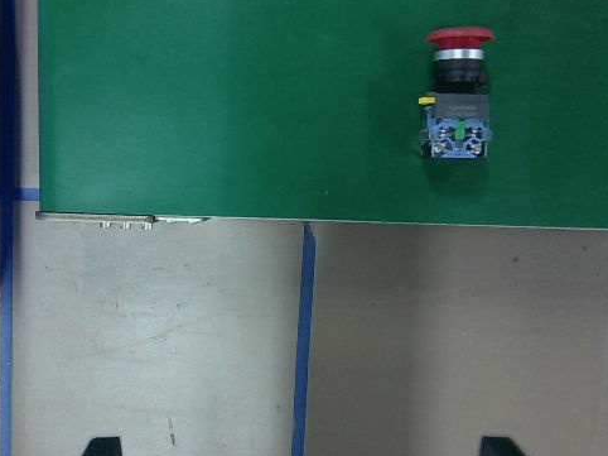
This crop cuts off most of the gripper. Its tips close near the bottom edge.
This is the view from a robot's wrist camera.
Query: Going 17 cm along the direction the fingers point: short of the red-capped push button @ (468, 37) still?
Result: Yes
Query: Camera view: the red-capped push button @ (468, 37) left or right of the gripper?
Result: Right
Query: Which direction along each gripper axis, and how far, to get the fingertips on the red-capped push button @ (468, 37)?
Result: 11.4 cm to the right, 15.8 cm up, 22.0 cm forward
